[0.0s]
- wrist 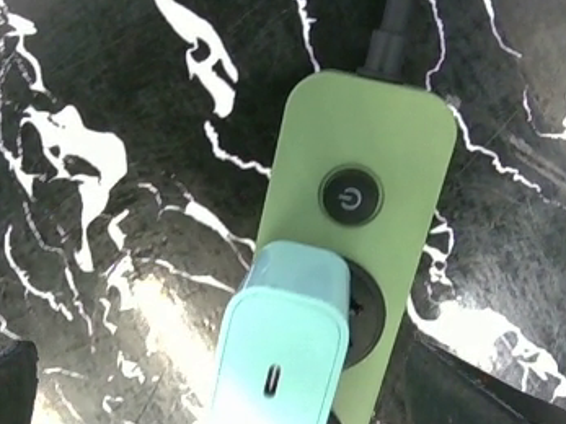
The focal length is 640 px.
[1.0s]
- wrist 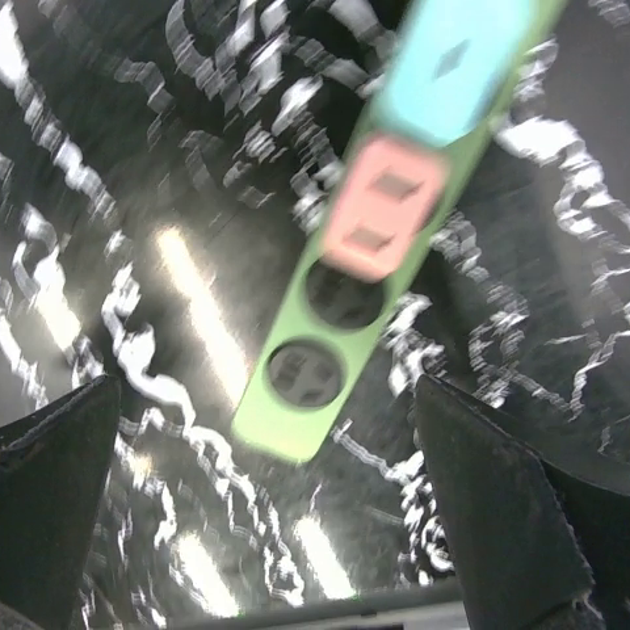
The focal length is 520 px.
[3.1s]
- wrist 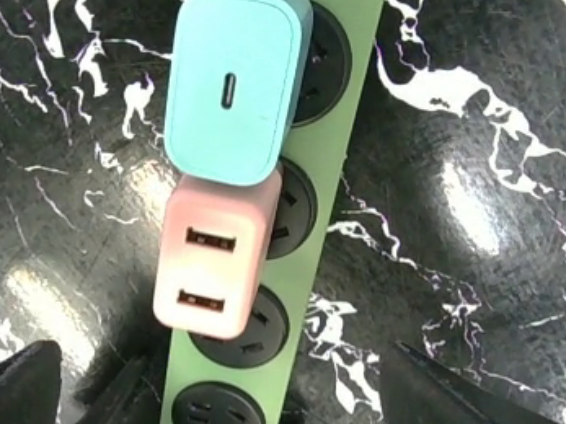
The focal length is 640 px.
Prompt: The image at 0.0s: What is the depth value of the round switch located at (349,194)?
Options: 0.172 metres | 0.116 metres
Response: 0.172 metres

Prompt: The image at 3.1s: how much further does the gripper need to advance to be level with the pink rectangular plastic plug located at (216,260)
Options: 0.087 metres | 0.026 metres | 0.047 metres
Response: 0.026 metres

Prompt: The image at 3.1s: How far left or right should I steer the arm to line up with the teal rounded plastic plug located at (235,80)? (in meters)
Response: 0.004 metres right.

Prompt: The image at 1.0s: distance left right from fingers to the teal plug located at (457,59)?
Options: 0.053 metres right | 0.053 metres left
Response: 0.053 metres right

